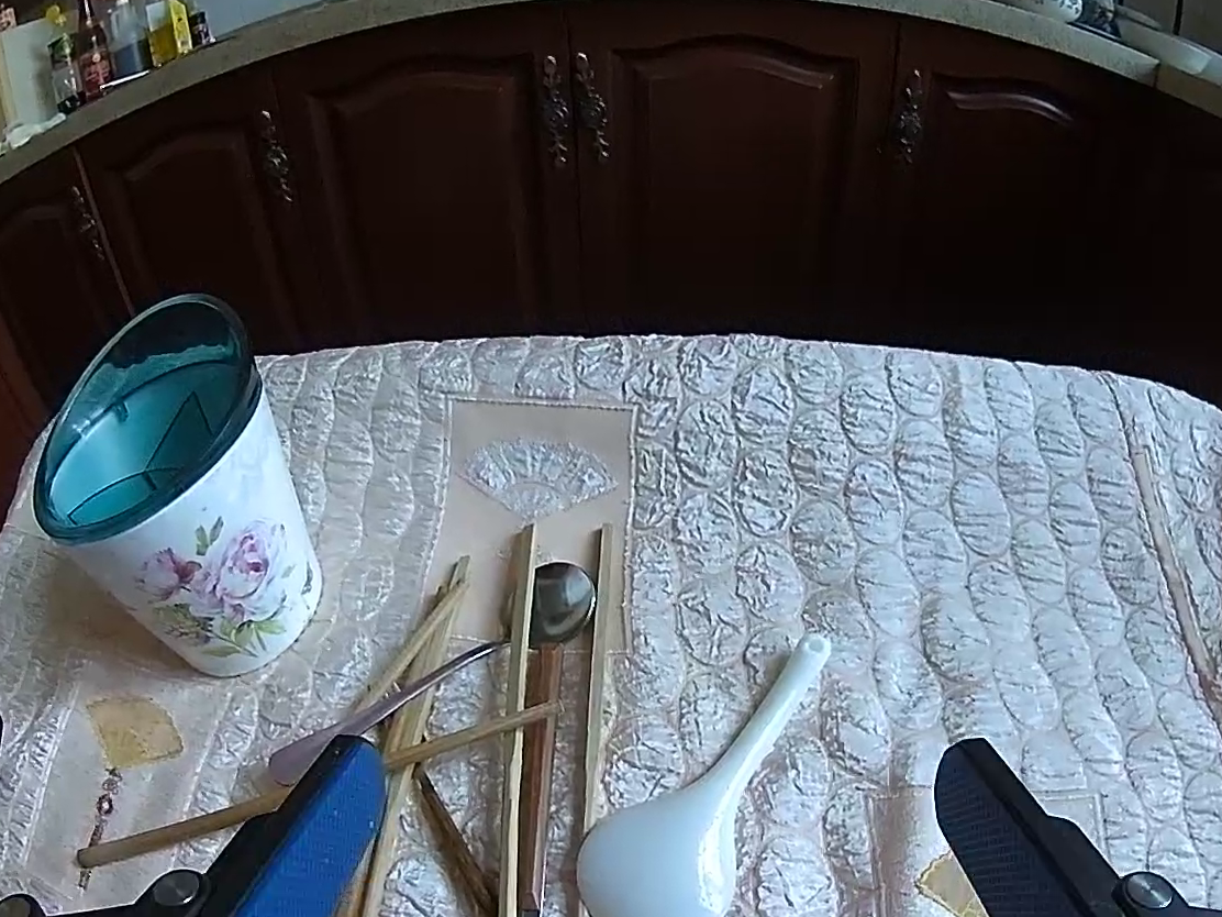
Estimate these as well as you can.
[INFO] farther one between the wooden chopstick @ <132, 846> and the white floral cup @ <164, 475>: The white floral cup.
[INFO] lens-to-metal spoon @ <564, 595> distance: 30 centimeters.
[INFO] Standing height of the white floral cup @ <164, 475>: 13 centimeters.
